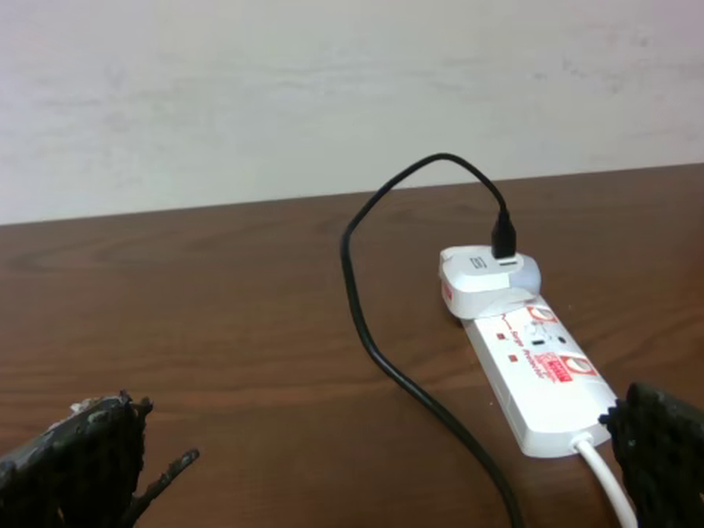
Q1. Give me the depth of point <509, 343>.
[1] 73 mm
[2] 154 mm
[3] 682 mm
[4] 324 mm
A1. 4

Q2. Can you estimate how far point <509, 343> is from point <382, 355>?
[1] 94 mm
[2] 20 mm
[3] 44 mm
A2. 1

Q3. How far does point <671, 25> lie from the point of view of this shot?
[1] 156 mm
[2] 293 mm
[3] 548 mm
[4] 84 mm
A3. 3

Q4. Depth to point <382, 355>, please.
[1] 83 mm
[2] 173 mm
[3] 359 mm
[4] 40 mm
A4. 3

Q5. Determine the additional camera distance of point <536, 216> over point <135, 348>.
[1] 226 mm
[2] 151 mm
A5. 2

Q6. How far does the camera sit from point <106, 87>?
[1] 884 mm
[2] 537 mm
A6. 2

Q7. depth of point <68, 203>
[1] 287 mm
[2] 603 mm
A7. 2

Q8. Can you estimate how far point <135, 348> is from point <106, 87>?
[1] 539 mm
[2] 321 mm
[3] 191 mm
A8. 2

